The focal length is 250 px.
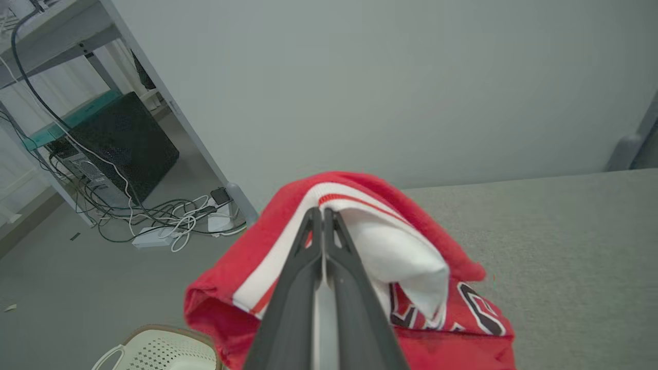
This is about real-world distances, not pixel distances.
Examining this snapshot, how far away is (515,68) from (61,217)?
219.5cm

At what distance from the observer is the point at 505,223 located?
278 millimetres

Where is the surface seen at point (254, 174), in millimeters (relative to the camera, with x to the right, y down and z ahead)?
(-203, -58, 694)

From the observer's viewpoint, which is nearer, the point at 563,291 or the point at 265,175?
the point at 563,291

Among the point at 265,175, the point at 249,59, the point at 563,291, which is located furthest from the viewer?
the point at 265,175

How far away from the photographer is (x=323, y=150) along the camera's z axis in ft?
1.971

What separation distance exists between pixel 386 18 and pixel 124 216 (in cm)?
140.8

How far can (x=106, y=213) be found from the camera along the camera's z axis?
4.014ft

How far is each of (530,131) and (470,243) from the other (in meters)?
0.373

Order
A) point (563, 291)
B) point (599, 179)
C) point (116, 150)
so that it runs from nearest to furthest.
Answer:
1. point (563, 291)
2. point (599, 179)
3. point (116, 150)

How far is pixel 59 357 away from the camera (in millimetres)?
712

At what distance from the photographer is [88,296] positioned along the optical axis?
884 mm

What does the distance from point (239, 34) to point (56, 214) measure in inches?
74.48

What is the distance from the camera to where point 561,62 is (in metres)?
0.401

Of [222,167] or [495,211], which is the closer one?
[495,211]

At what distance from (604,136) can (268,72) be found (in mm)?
672

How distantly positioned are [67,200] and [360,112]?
1462 millimetres

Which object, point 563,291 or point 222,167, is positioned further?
point 222,167

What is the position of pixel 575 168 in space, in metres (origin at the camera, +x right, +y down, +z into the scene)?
(0.528, -0.058, 0.516)

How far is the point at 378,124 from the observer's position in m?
0.532

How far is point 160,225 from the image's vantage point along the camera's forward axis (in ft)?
3.558

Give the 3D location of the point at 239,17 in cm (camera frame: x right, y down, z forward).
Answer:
(-15.6, -31.4, 43.4)

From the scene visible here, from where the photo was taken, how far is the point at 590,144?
0.479 metres
